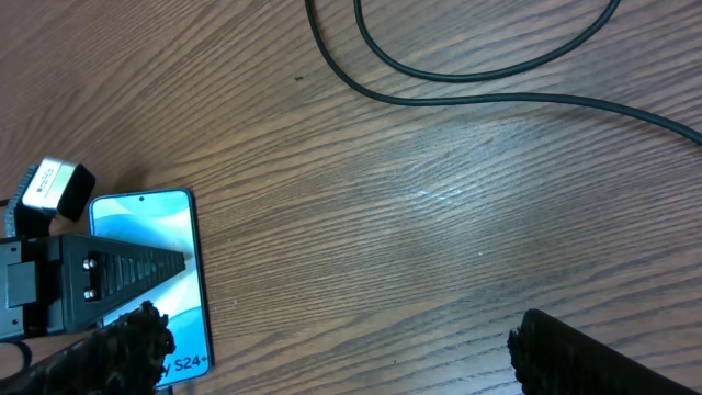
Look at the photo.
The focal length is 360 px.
[INFO] depth reading for the point at <399, 211>: 9.7in
[INFO] closest to lens, the point at <155, 206> or the point at <388, 223>: the point at <388, 223>
[INFO] closer one (the point at <522, 110>, the point at <182, 285>): the point at <522, 110>
[INFO] the point at <414, 64> depth value: 9.6in
[INFO] the point at <177, 137> depth (from camera): 12.6in
[INFO] dist the point at <182, 285> to the point at <399, 211>: 7.6in
